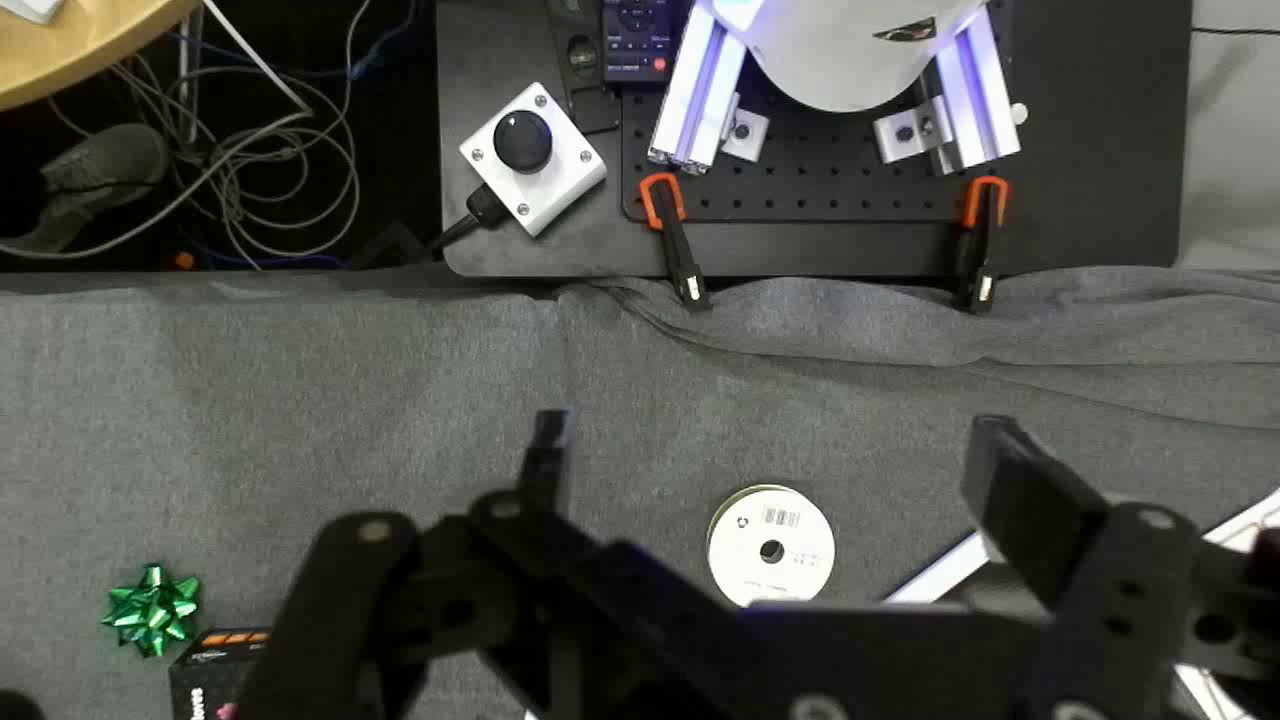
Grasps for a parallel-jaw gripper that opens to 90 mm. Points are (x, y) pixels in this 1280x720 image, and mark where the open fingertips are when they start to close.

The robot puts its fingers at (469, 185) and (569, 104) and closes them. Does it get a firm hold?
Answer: Yes

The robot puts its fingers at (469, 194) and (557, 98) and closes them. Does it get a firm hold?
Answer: Yes

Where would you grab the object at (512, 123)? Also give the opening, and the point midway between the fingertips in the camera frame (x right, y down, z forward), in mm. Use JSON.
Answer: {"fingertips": [[492, 199], [579, 110]], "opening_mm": 87, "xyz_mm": [-72, -145, 511]}

